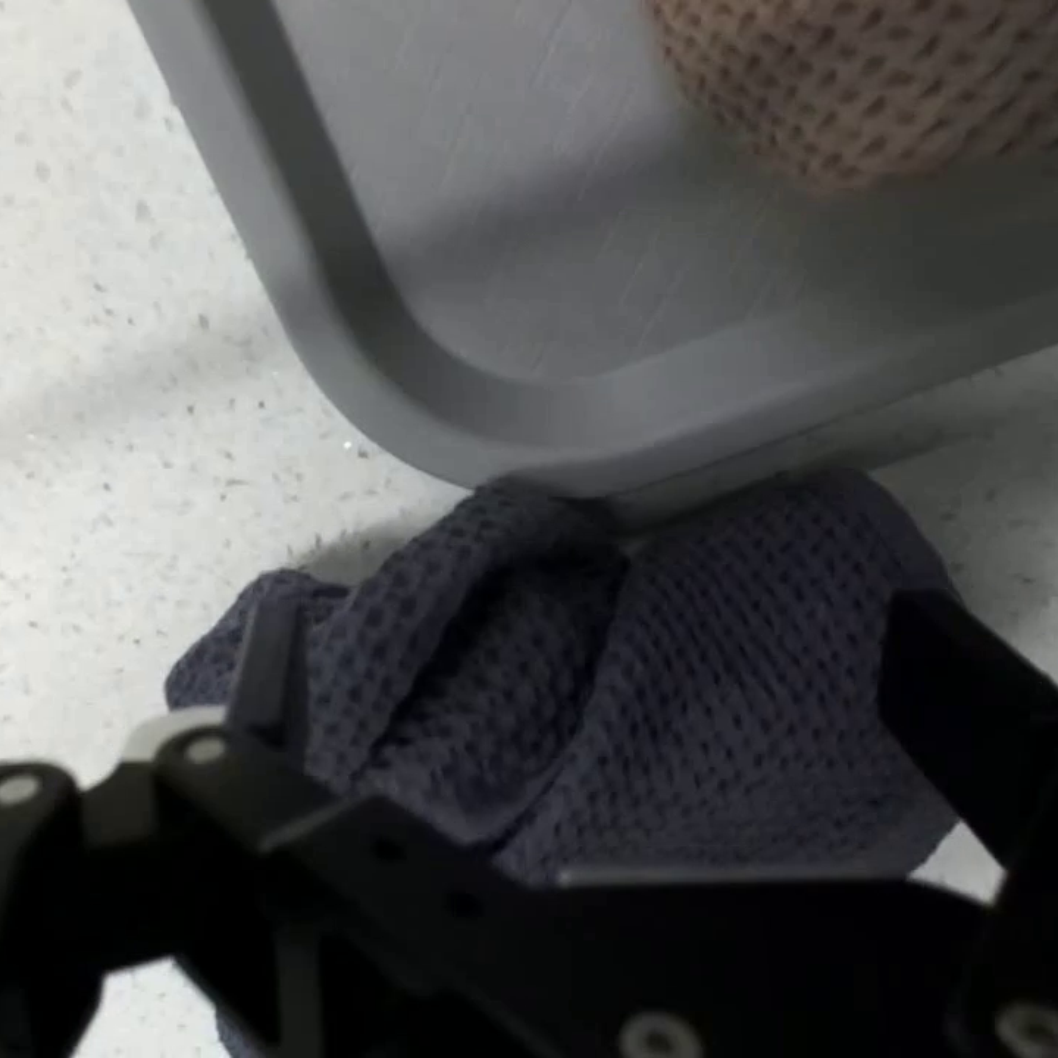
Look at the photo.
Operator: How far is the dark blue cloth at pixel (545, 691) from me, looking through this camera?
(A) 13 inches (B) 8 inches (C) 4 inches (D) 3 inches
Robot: B
